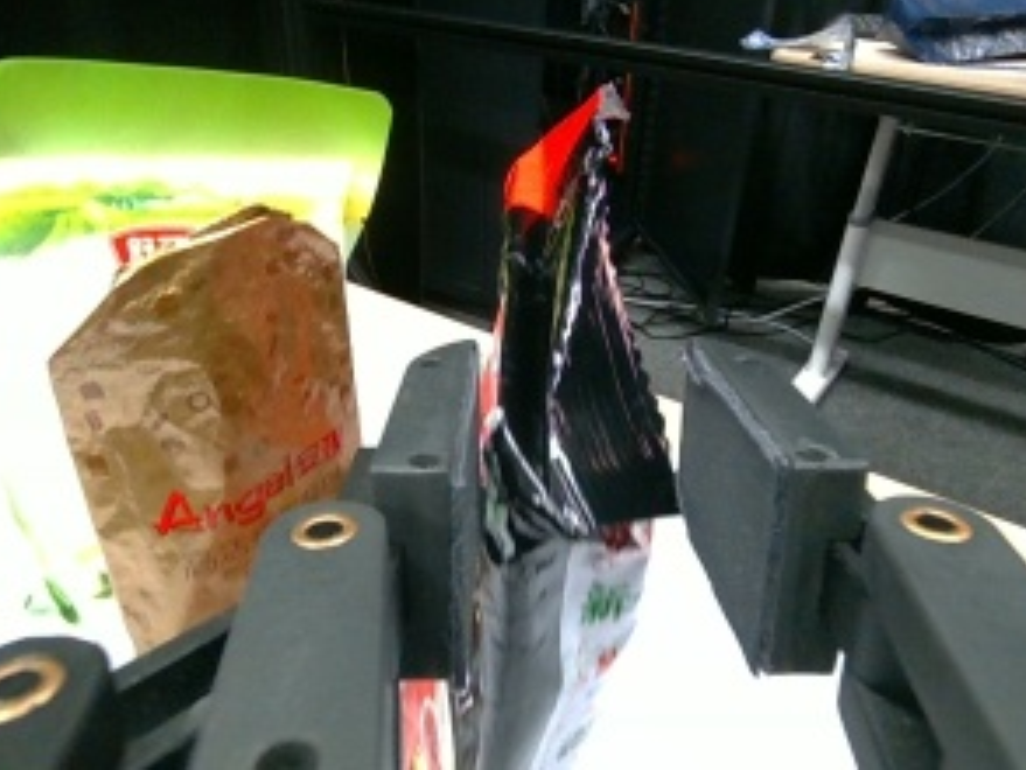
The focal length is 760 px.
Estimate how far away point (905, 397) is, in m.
1.637
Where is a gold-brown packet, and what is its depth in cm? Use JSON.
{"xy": [201, 372], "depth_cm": 19.4}
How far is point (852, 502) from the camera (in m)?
0.073
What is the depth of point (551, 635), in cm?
11.0
